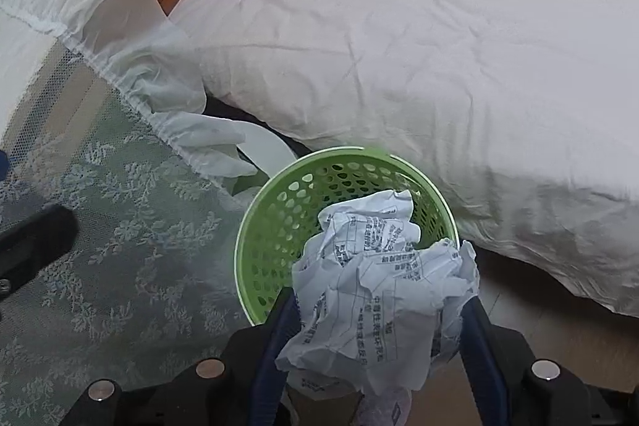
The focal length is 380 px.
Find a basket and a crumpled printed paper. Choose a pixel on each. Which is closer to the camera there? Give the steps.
Basket: at (283, 202), depth: about 49.5 cm
Crumpled printed paper: at (376, 277), depth: about 9.2 cm
Compare the depths: 9.2 < 49.5
Closer: crumpled printed paper
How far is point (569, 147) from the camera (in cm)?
43.7
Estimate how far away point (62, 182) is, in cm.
27.0
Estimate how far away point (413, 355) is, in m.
0.085
